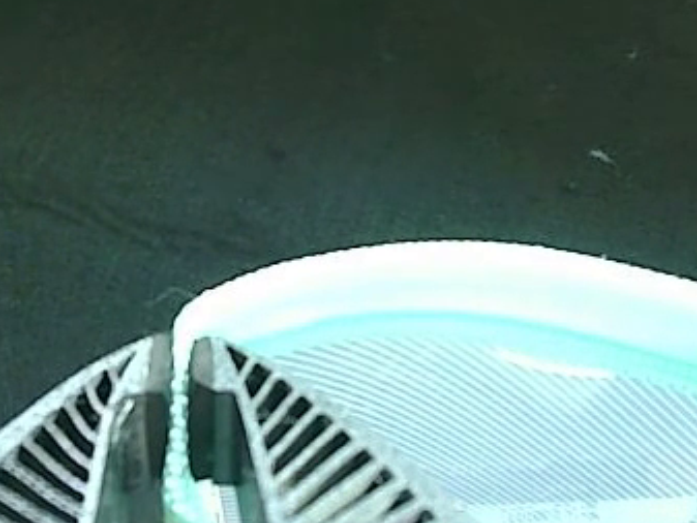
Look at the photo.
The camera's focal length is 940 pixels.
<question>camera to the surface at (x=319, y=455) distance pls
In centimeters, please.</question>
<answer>11 centimeters.</answer>
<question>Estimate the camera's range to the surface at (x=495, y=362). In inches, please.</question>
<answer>7 inches.</answer>
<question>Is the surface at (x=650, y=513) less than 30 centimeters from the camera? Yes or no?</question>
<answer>Yes.</answer>
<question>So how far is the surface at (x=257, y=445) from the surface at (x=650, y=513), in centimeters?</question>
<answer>10 centimeters.</answer>
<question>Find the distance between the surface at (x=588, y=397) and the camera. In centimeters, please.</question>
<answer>18 centimeters.</answer>
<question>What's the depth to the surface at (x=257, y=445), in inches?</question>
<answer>4 inches.</answer>
